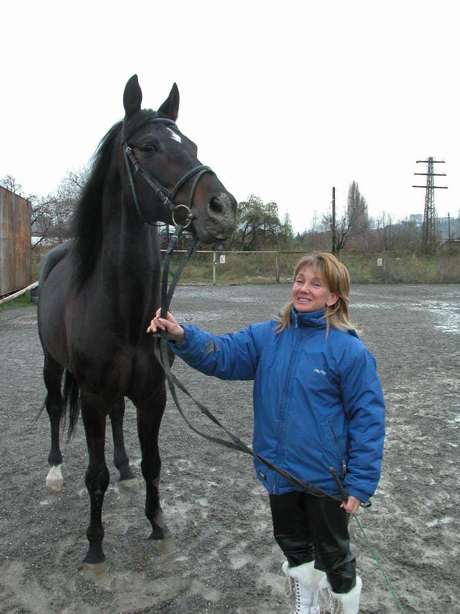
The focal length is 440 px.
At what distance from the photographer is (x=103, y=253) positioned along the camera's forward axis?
2.38 m

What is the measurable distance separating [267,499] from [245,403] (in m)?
1.98

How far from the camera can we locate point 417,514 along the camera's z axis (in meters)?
2.77

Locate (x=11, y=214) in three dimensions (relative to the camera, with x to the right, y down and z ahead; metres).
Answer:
(-5.89, -2.49, 11.99)

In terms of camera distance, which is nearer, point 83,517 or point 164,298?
point 164,298

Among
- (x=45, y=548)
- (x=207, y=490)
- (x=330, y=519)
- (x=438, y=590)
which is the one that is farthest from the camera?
(x=207, y=490)

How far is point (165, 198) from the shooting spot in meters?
1.98

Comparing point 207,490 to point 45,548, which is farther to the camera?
point 207,490

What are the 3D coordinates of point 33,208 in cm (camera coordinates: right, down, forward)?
(-767, -384, 1731)

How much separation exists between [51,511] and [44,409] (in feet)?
6.57

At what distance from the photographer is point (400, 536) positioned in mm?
2564

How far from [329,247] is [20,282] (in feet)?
70.8

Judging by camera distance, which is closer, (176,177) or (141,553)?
(176,177)

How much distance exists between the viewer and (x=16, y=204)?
1247 cm

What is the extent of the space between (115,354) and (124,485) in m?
1.35

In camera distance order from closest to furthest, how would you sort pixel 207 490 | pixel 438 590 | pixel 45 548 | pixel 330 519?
pixel 330 519
pixel 438 590
pixel 45 548
pixel 207 490

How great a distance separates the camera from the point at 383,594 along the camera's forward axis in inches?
83.9

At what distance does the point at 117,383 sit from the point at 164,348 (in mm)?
527

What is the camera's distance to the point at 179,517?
9.20 feet

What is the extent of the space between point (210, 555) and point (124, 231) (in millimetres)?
1810

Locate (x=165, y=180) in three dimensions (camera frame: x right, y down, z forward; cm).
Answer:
(-29, -57, 200)

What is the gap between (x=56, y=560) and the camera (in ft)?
8.00

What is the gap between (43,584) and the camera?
225 cm
